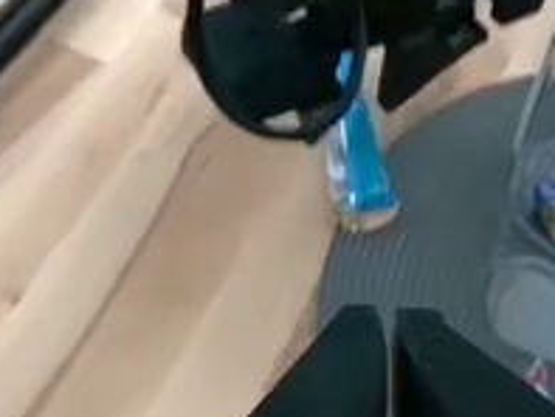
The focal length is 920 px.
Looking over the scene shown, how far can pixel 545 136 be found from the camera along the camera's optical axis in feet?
1.766

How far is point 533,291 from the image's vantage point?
47.9cm

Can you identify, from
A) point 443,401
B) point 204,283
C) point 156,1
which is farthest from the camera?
point 156,1

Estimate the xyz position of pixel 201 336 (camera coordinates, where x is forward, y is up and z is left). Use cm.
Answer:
(46.3, -6.4, 3.8)

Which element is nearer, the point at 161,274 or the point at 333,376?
the point at 333,376

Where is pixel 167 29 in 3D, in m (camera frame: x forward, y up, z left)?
(0.575, 0.113, 0.069)

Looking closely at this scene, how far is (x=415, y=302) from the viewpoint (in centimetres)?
47.6

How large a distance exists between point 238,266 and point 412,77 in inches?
5.36

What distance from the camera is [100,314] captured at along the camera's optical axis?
0.466 metres

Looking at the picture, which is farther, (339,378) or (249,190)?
(249,190)

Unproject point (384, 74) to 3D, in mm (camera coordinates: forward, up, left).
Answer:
(492, 73, -58)

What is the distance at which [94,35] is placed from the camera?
571 mm

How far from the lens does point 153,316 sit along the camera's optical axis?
1.534 feet

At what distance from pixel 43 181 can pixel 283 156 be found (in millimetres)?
135

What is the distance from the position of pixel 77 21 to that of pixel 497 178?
27.7 cm

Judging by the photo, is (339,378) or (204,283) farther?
(204,283)

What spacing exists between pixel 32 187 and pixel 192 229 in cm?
9.3

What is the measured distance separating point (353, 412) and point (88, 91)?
491mm

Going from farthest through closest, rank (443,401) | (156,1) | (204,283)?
(156,1)
(204,283)
(443,401)

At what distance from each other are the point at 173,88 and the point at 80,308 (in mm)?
152

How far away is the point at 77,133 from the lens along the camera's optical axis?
0.528 meters

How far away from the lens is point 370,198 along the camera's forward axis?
1.615 ft

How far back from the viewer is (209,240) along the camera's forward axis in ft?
1.619
